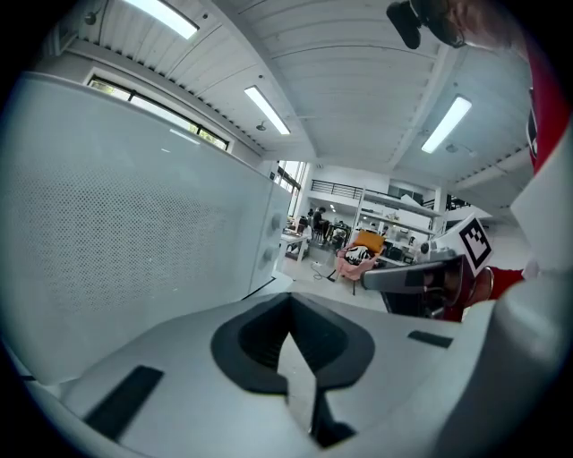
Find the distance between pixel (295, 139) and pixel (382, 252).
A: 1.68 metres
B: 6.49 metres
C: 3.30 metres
C
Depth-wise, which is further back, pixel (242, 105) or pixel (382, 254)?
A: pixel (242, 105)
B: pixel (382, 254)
B
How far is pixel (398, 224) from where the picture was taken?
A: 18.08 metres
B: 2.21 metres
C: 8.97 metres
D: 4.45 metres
B
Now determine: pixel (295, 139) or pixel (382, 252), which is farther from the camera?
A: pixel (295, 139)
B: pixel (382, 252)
A
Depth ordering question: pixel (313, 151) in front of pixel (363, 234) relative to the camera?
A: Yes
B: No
B
